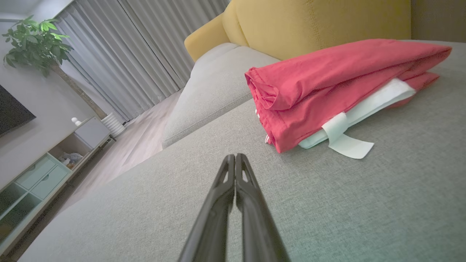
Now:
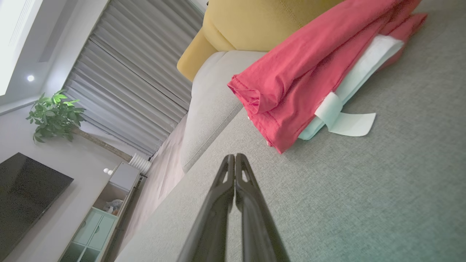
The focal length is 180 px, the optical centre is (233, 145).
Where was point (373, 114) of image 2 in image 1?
[371, 143]
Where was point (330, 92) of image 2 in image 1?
[342, 112]
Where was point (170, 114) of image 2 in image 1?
[161, 86]
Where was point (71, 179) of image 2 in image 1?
[33, 117]
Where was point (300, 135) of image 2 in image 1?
[301, 142]
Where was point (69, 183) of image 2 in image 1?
[29, 120]
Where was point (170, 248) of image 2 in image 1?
[134, 214]
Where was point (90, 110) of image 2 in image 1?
[77, 51]
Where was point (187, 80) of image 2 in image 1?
[190, 60]
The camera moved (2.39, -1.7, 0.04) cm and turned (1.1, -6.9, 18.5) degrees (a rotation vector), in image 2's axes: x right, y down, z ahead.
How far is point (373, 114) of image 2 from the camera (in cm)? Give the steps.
In image 1: (371, 143)
Lens distortion: small
Without the rotation = (371, 143) rotated by (-1.1, 6.9, -18.5) degrees = (400, 94)
Shift in x = 400 − 373 = 27 px
Pixels from centre = 400 − 233 = 167 px
Depth = (focal length × move right − pixels from centre × move ahead) / shift = (180 × 2.39 − 167 × 0.04) / 27 = (430.2 − 6.68) / 27 = 423.52 / 27 = 15.7 cm
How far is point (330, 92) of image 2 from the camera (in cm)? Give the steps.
In image 1: (342, 112)
Lens distortion: small
Without the rotation = (342, 112) rotated by (-1.1, 6.9, -18.5) degrees = (356, 74)
Shift in x = 356 − 330 = 26 px
Pixels from centre = 356 − 233 = 123 px
Depth = (focal length × move right − pixels from centre × move ahead) / shift = (180 × 2.39 − 123 × 0.04) / 26 = (430.2 − 4.92) / 26 = 425.28 / 26 = 16.4 cm
